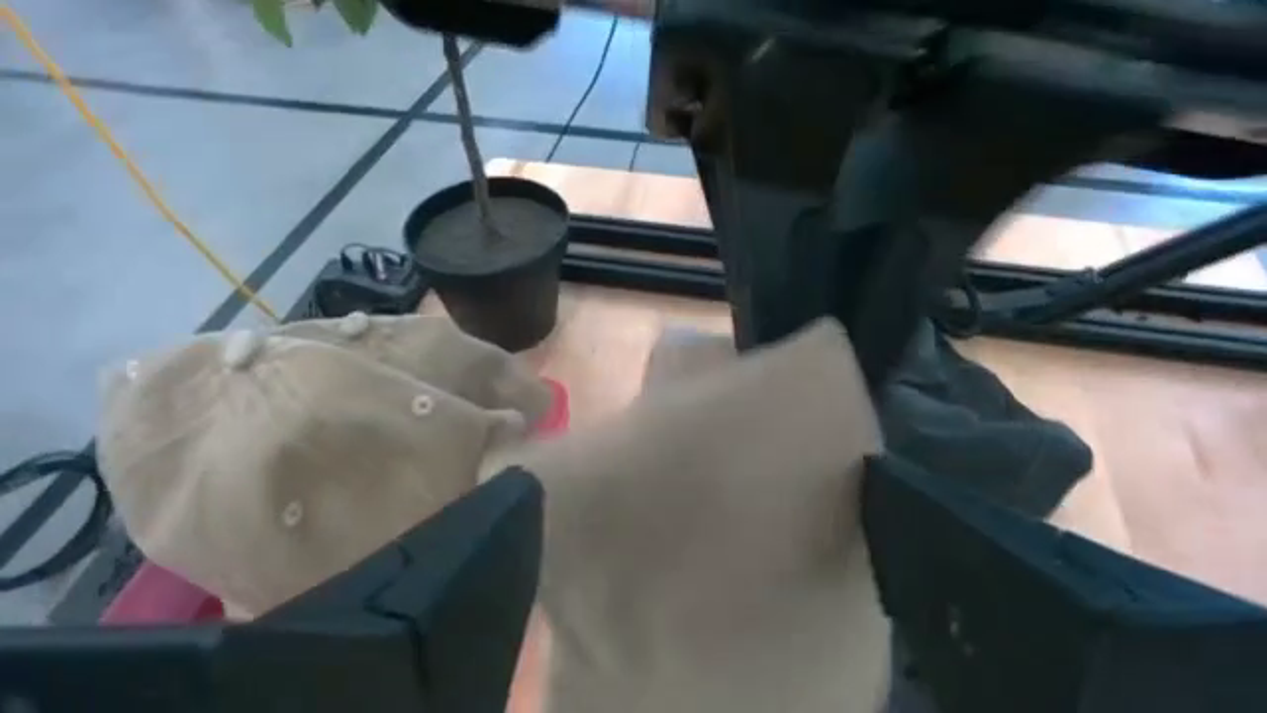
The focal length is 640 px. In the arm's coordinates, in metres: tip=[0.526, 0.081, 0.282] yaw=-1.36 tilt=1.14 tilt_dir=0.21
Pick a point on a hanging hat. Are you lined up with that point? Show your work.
Hanging hat: pixel (715, 494)
Spot straight below the gripper: (698, 475)
Error right in the image ~ 0.003 m
Error up in the image ~ -0.004 m
Image right, in the arm's axes = (cos(yaw), sin(yaw)) = (cos(-1.36), sin(-1.36)) = (0.209, -0.978)
Image up, in the arm's axes = (-sin(yaw), cos(yaw)) = (0.978, 0.209)
Move = error right * image right + error up * image up = 0.003 * (0.209, -0.978) + (-0.004) * (0.978, 0.209) = (-0.003, -0.004) m
Goal = tip + move = (0.526, 0.081) + (-0.003, -0.004) = (0.523, 0.077) m
Distance to move = sqrt((-0.003)**2 + (-0.004)**2) = 0.005 m
Lined up (within 0.02 m)? 0.005 < 0.02, so yes
